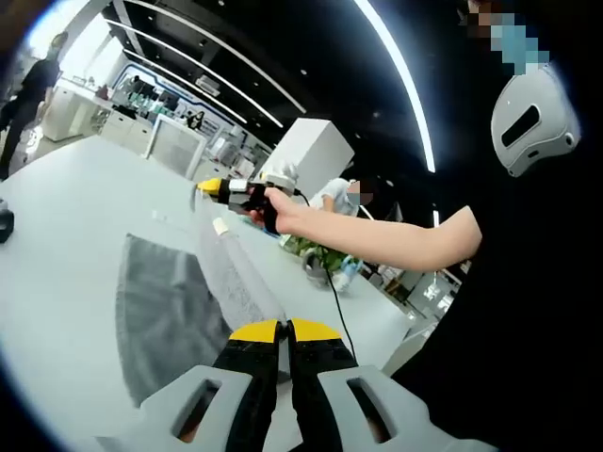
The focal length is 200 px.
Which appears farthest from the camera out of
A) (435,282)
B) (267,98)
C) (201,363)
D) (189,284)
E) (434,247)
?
(435,282)

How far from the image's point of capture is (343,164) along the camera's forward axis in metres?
3.961

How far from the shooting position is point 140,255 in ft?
0.981

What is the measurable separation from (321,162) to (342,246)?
3.622 metres

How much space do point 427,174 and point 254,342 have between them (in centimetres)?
371.7

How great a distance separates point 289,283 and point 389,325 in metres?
0.670

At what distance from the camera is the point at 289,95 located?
3.381 m

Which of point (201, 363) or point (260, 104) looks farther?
point (260, 104)

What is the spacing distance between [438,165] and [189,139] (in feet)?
10.446

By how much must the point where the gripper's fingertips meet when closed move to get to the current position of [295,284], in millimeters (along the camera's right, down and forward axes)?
(14, 148, 565)

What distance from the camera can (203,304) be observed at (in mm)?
314

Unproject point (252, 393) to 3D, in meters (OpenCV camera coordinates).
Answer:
(-0.013, 0.055, 0.049)

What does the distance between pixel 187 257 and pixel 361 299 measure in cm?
95.2

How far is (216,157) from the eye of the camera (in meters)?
3.095

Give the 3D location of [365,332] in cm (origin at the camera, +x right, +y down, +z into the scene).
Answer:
(27.3, 39.0, 64.0)

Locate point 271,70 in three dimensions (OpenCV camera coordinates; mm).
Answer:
(-368, -2874, 2767)

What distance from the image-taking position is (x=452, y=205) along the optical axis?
284.0 centimetres

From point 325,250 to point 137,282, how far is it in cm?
78.7

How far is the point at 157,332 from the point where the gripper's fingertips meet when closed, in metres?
0.214

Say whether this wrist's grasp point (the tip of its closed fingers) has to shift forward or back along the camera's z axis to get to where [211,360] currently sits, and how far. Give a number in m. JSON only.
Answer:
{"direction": "forward", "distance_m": 0.096}

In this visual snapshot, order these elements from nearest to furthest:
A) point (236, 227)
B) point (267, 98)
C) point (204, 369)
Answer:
point (204, 369) < point (236, 227) < point (267, 98)

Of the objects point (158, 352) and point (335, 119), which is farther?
point (335, 119)

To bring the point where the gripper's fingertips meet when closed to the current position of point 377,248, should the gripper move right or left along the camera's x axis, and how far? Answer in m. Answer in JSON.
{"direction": "right", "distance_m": 0.143}

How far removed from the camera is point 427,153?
6.753 ft

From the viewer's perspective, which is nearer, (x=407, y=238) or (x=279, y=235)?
(x=407, y=238)

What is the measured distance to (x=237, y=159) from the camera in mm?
3547

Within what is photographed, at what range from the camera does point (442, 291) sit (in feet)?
16.070
